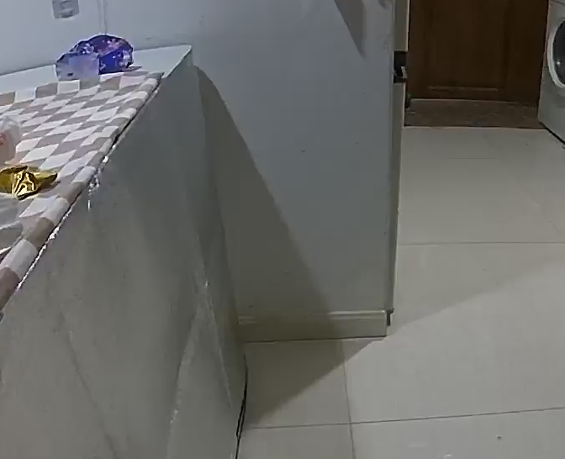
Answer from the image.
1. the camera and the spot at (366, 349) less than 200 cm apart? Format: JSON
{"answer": true}
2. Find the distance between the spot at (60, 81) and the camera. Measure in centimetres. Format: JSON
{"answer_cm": 97}
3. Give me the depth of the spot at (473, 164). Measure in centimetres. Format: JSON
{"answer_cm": 258}
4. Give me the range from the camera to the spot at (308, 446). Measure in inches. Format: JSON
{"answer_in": 49}
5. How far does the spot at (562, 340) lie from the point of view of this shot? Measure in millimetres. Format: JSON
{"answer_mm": 1493}
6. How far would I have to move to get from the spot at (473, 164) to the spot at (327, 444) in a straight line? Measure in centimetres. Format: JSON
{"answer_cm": 169}
